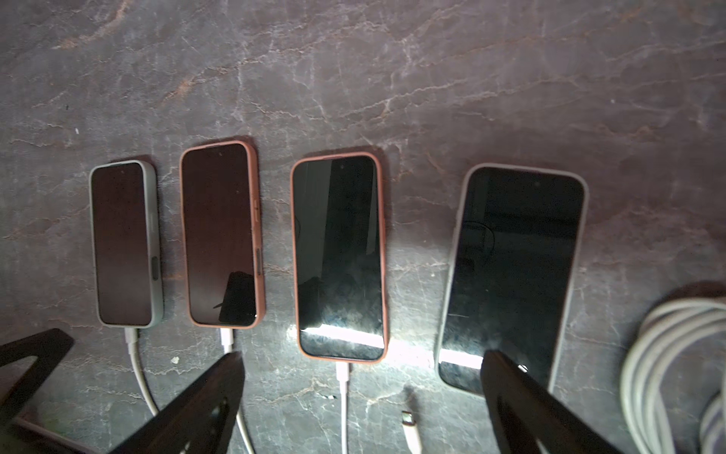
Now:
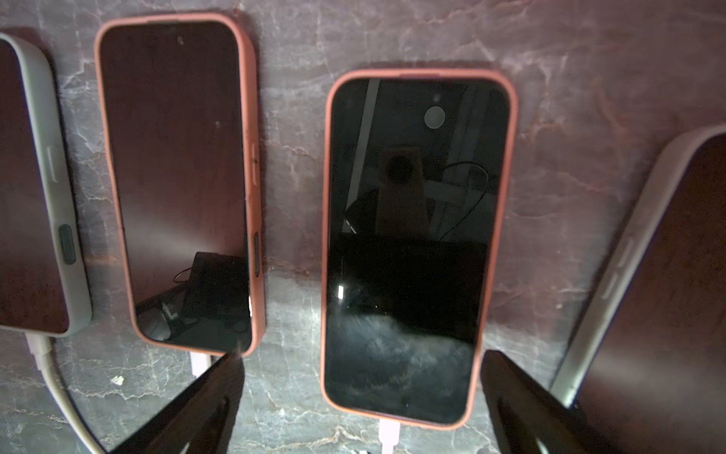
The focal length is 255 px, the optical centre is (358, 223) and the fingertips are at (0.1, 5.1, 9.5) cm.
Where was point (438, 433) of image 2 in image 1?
[376, 374]
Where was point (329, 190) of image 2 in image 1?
[294, 221]
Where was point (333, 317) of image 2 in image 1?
[302, 296]
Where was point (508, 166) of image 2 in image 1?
[380, 199]
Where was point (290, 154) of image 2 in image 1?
[276, 203]
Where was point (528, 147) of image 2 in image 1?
[398, 185]
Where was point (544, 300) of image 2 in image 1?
[424, 272]
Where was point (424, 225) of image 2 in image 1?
[353, 234]
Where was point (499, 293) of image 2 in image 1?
[397, 271]
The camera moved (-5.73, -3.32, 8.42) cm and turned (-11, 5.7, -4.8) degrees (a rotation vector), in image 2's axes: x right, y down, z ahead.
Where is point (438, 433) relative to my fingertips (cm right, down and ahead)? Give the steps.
Match in image 1: (376, 374)
Lens distortion: small
With the camera's turn undone = (376, 374) rotated by (11, -5.7, 4.8) degrees = (340, 314)
Disparity in y = 314 - 433 = -119 px
Pixels from centre = 314 - 223 = 91 px
Depth = (focal length * move down - pixels from centre * move ahead) / disparity = (255 * (-3.32) - 91 * 8.42) / (-119) = (-846.6 - 766.22) / (-119) = -1612.82 / (-119) = 13.6 cm
Right of the camera: about 4.3 cm
Down from the camera: about 10.5 cm
Offset = (right, down, depth) - fingertips = (4.3, 10.5, 13.6) - (0.1, 5.1, 9.5) = (4.2, 5.4, 4.1) cm
If I closed now, would that point be between the fingertips? no
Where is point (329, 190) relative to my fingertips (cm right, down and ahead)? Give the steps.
Match in image 1: (294, 221)
Lens distortion: small
With the camera's turn undone = (294, 221) rotated by (11, -5.7, 4.8) degrees = (267, 164)
Disparity in x = 267 - 329 = -62 px
Pixels from centre = 267 - 358 = -91 px
Depth = (focal length * move right - pixels from centre * move ahead) / disparity = (255 * (-5.73) - (-91) * 8.42) / (-62) = (-1461.15 - (-766.22)) / (-62) = -694.93 / (-62) = 11.2 cm
Right of the camera: about -1.3 cm
Down from the camera: about -1.3 cm
Offset = (right, down, depth) - fingertips = (-1.3, -1.3, 11.2) - (0.1, 5.1, 9.5) = (-1.4, -6.4, 1.7) cm
If I closed now, would that point be between the fingertips? no
